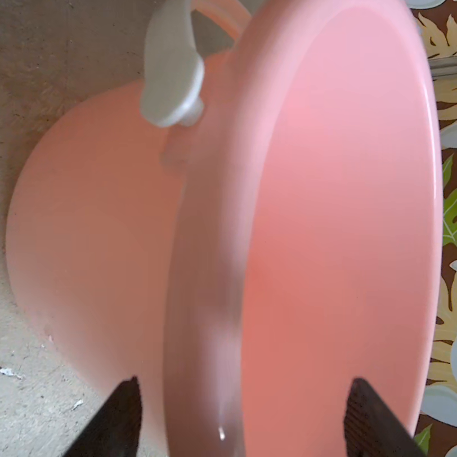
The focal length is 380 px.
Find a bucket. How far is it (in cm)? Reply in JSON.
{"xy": [227, 211], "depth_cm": 7.7}
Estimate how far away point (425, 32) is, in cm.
78.0
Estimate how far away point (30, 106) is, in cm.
21.7
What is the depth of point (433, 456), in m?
0.711
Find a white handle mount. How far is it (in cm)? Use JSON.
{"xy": [178, 107], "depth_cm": 8.1}
